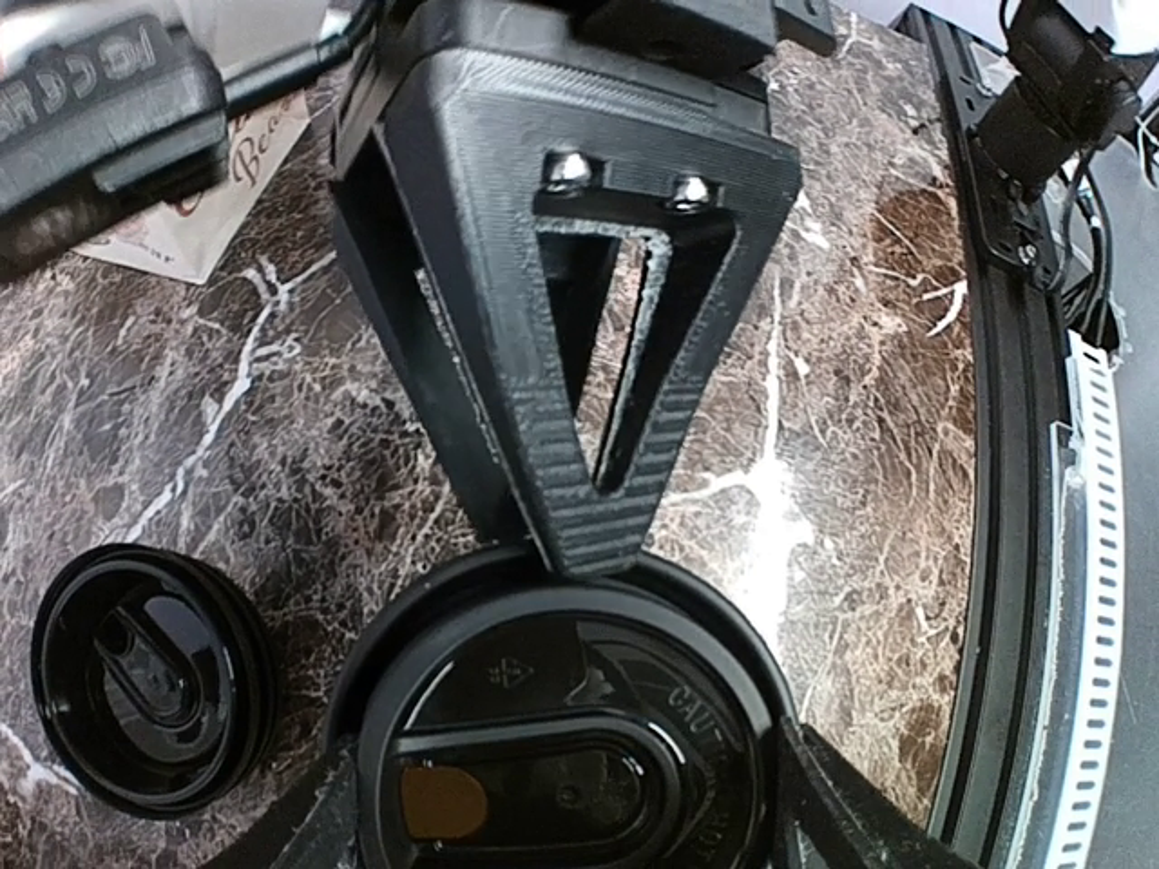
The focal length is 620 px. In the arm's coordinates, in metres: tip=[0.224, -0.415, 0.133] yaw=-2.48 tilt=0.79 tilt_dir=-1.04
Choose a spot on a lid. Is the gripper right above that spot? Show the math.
Lid: at (154, 678)
Where the gripper would land: (579, 766)
Gap right in the image: about -0.129 m
Gap up in the image: about 0.004 m
Image right, in the arm's axes = (cos(yaw), sin(yaw)) = (cos(-2.48), sin(-2.48)) = (-0.789, -0.614)
Image up, in the arm's axes = (-sin(yaw), cos(yaw)) = (0.614, -0.789)
Move = gap right * image right + gap up * image up = -0.129 * (-0.789, -0.614) + 0.004 * (0.614, -0.789) = (0.104, 0.076) m
Goal = tip + move = (0.224, -0.415) + (0.104, 0.076) = (0.328, -0.339) m
Distance to move = sqrt(0.104^2 + 0.076^2) = 0.129 m
Lined up (within 0.02 m)? 0.129 >= 0.02, so no
